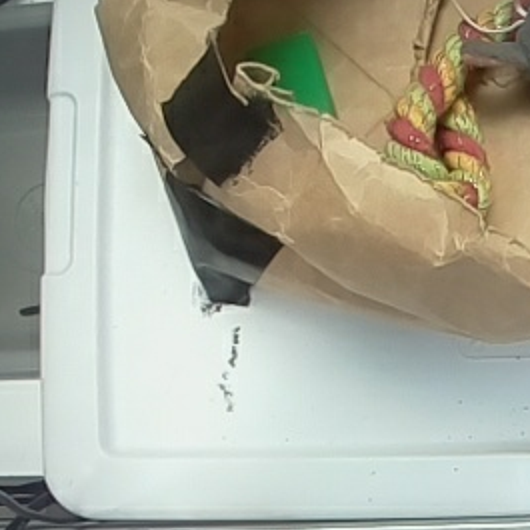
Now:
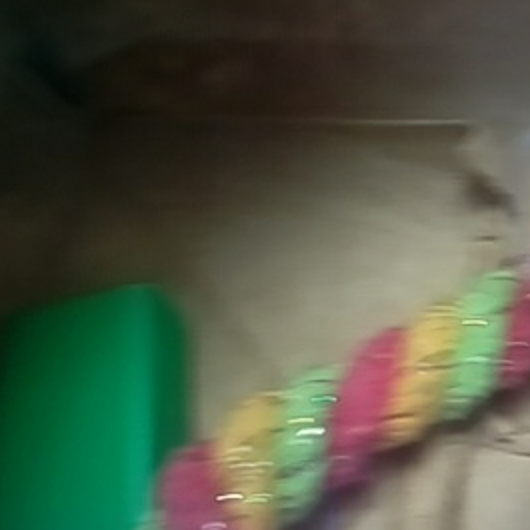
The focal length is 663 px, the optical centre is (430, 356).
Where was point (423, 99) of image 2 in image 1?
out of view
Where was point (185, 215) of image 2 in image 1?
out of view
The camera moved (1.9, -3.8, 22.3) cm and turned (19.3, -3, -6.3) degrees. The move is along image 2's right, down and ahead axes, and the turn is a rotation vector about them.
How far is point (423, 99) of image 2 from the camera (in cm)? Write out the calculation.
Same point in image 1: out of view, so can't triangulate
Depth: about 14.6 cm
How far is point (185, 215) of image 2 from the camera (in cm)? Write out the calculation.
Same point in image 1: out of view, so can't triangulate
Depth: about 14.4 cm
